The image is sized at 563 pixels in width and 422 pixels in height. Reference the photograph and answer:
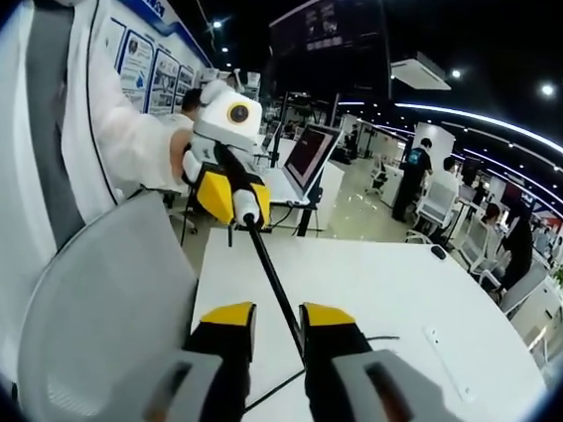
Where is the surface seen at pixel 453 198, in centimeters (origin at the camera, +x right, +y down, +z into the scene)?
(232.2, -17.7, 211.9)

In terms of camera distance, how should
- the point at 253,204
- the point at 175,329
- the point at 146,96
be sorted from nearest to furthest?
the point at 253,204, the point at 175,329, the point at 146,96

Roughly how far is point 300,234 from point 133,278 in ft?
2.25

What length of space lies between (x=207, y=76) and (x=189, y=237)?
317.8 cm

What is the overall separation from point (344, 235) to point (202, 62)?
12.388 feet

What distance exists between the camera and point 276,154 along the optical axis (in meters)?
1.53

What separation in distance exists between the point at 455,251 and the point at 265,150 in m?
3.41

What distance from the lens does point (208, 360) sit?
55 millimetres

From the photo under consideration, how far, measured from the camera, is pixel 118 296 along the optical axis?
0.21 meters

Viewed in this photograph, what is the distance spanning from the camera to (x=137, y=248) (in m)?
0.28

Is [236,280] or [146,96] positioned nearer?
[236,280]

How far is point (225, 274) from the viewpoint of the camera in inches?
19.51

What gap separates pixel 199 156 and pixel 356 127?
5916mm

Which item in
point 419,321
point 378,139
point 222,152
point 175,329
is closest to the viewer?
point 222,152

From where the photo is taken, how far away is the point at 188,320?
366 mm

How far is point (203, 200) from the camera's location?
170mm

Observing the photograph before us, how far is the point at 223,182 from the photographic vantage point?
0.561ft

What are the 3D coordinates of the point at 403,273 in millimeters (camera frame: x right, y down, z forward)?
(445, 228, 644)

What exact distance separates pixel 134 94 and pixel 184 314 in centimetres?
223.2

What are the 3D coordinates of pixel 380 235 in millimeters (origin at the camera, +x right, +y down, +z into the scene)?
(1388, 346, 2681)

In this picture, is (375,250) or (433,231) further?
(433,231)

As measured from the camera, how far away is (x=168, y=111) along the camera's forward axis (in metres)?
2.45

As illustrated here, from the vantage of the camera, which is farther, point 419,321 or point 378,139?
point 378,139
